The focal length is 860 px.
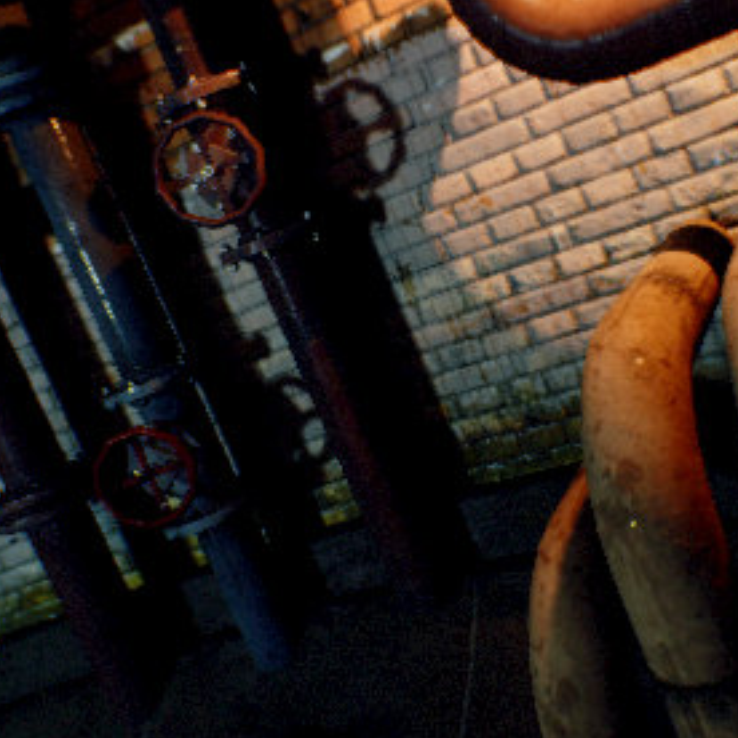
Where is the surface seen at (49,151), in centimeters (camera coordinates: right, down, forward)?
(-104, -74, 295)

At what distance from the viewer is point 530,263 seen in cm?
277

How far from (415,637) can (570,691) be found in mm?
1337

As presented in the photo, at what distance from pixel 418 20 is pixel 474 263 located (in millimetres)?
818

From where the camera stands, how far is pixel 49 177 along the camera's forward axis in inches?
117

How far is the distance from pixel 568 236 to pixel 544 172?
22cm

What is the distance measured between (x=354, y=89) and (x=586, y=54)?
1015mm

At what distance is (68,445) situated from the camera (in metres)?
3.69

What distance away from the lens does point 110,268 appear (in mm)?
3021

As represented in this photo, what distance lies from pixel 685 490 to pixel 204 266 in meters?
2.24

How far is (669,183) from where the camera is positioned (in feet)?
8.02

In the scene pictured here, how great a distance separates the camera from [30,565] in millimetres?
3864

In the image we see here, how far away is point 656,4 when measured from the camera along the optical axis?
1900mm

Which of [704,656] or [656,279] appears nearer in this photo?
[704,656]

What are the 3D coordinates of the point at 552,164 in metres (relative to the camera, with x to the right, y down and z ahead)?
(0.59, -0.66, 2.62)

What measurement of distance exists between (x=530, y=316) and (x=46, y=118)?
1.75 metres

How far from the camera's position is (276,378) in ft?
11.0

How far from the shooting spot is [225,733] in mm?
3216

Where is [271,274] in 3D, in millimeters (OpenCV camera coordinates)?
(-299, -321, 2816)
